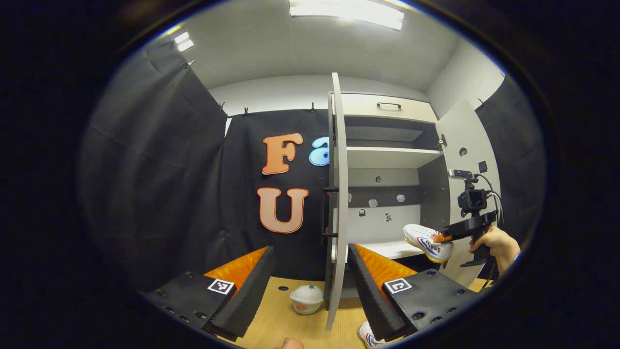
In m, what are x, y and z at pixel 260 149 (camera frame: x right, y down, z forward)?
(-0.337, -0.209, 0.993)

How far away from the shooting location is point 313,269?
80.5cm

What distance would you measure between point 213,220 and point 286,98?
175.9 cm

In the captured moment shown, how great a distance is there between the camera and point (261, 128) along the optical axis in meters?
1.030

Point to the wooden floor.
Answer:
(286,325)

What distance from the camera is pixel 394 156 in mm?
578

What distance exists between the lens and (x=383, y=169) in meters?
0.747

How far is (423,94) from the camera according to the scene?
1724 millimetres

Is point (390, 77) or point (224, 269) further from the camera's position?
point (390, 77)

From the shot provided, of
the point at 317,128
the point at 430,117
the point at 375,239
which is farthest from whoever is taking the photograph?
the point at 317,128

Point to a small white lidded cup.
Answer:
[305, 298]

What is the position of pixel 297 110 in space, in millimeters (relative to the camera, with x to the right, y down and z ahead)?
(-101, -557, 1052)

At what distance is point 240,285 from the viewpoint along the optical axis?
73 mm

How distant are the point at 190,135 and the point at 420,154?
1174 mm

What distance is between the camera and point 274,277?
790mm

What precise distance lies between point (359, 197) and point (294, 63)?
2.204 metres

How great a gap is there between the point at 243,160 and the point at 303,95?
4.465ft

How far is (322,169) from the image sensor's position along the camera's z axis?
92.7 cm
